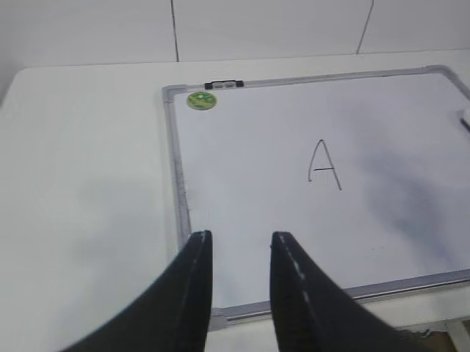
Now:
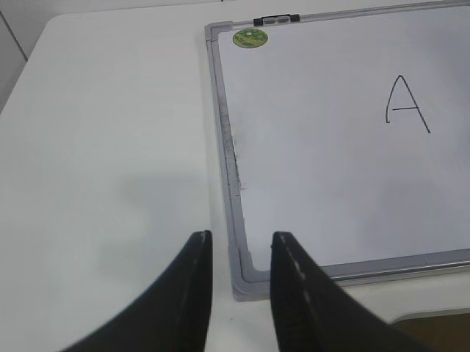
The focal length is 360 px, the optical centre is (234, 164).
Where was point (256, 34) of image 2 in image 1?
[207, 97]
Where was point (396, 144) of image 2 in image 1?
[315, 199]
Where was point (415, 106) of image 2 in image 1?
[331, 167]
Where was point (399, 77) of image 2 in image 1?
[321, 141]
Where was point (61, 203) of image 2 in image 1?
[35, 255]
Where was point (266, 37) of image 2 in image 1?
[215, 100]
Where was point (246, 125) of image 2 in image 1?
[197, 182]
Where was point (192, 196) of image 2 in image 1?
[151, 246]
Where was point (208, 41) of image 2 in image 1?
[166, 103]
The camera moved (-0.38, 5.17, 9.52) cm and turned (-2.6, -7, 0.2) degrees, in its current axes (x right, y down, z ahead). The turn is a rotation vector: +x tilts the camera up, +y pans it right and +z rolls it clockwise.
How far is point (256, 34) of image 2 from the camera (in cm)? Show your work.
Same point in image 1: (207, 97)
Lens distortion: small
Without the rotation = (207, 97) rotated by (2.6, 7, -0.2) degrees = (251, 80)
Parallax in y = 80 - 34 = 46 px
Pixels from centre = 80 - 164 = -84 px
Depth = (focal length · move down - pixels from centre · move ahead) / parallax = (360 · 5.17 - (-84) · 9.52) / 46 = (1861.2 - (-799.68)) / 46 = 2660.88 / 46 = 57.8 cm
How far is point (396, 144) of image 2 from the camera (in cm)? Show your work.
Same point in image 1: (315, 199)
Lens distortion: small
Without the rotation = (315, 199) rotated by (2.6, 7, -0.2) degrees = (362, 183)
Parallax in y = 183 - 144 = 39 px
Pixels from centre = 183 - 164 = 19 px
Depth = (focal length · move down - pixels from centre · move ahead) / parallax = (360 · 5.17 - 19 · 9.52) / 39 = (1861.2 - 180.88) / 39 = 1680.32 / 39 = 43.1 cm
